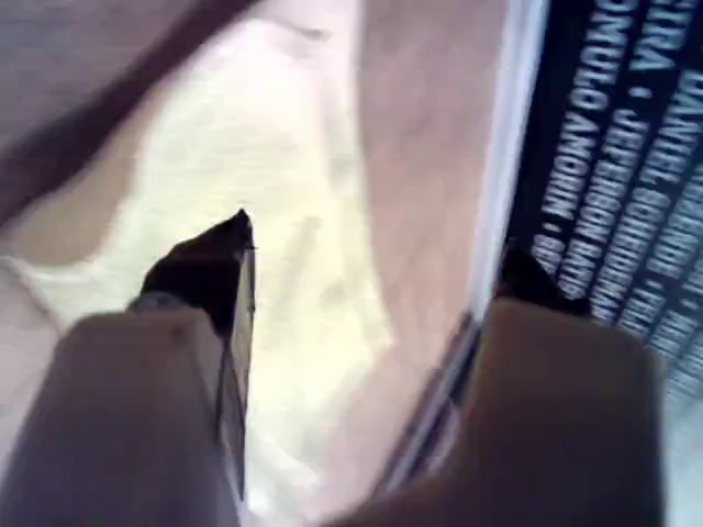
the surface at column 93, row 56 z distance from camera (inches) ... 5.6
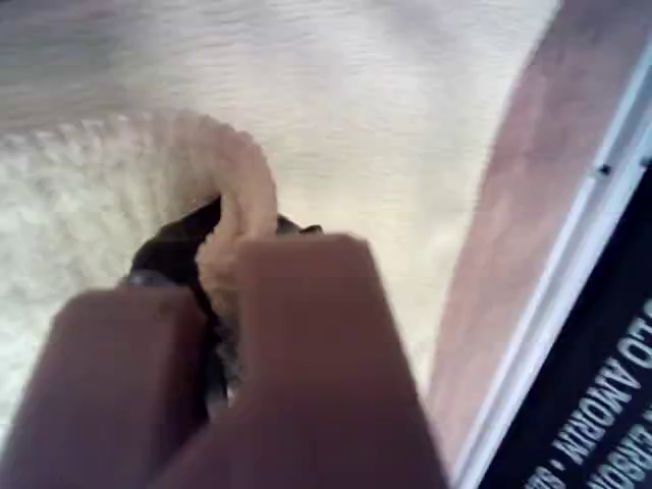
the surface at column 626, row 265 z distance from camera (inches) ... 15.5
